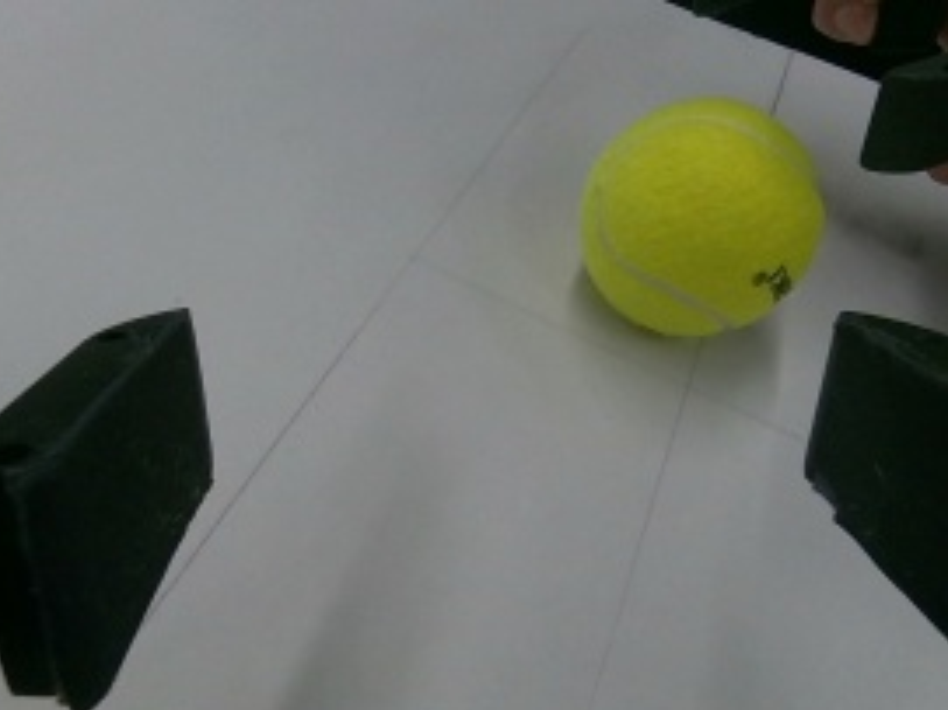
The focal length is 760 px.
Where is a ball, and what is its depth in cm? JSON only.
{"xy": [704, 215], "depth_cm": 19.1}
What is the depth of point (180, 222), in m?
0.22
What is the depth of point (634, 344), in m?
0.23
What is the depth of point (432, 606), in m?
0.17
